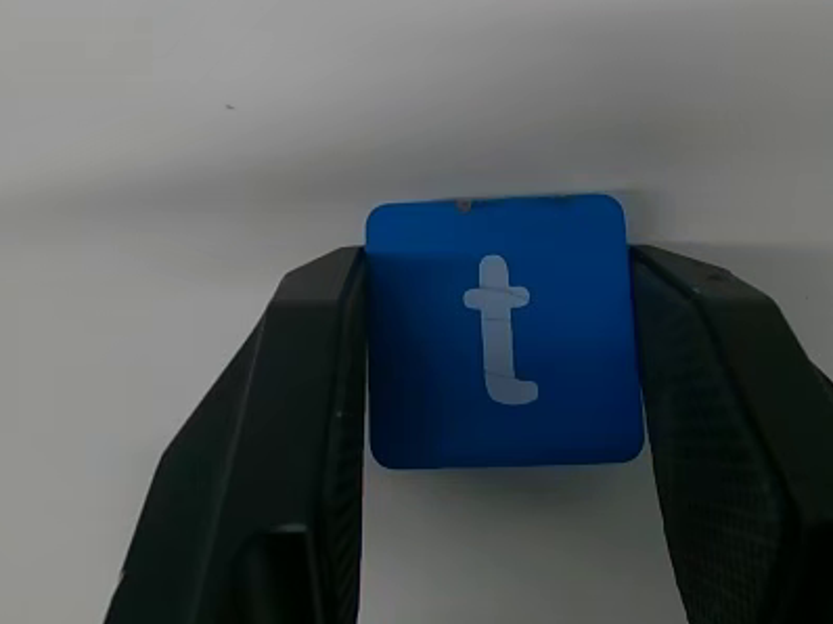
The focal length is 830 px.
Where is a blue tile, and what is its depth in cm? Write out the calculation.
Position in the image: (501, 319)
Edges: (497, 201), (508, 463)
Apparent span = sqrt((508 - 497)^2 + (463 - 201)^2) = 262 px
Physical span ≈ 2.8 cm
Distance from the camera = focal length * physical span / apparent span = 830 * 2.8 / 262 = 8.9 cm
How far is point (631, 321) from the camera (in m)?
0.090
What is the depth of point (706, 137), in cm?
10.1
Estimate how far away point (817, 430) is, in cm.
6.3
